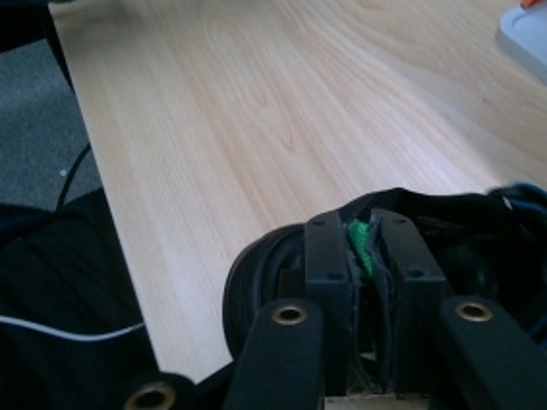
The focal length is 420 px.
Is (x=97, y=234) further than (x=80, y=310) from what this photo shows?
Yes

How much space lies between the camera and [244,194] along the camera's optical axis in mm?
275

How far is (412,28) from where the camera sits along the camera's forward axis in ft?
1.09

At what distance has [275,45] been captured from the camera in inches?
13.70

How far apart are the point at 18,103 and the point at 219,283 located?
1.45 meters

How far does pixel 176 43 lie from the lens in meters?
0.37

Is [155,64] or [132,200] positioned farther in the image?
[155,64]

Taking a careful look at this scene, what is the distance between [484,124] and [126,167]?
0.25 metres

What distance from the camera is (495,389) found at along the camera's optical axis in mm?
51

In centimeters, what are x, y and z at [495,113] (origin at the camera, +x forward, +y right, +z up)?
(27.3, 15.2, 6.3)

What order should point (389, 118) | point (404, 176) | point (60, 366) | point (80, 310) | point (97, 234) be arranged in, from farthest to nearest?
point (97, 234) → point (80, 310) → point (60, 366) → point (389, 118) → point (404, 176)

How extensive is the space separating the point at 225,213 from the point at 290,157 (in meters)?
0.06

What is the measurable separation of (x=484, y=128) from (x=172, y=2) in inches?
11.87

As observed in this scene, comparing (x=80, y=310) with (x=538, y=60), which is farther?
(x=80, y=310)

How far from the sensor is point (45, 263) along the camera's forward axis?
386 mm

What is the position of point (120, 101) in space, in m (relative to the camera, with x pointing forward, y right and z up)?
(0.345, -0.118, 0.081)

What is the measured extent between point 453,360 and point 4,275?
40.2cm

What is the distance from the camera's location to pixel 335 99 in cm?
30.4

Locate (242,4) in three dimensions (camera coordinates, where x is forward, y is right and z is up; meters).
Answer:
(0.385, -0.026, 0.179)

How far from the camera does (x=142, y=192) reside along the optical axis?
11.49 inches

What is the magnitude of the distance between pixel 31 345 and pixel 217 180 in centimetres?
18.2

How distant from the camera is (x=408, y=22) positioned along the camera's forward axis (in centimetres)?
33.6

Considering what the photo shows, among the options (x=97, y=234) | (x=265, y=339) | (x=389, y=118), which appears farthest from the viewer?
(x=97, y=234)
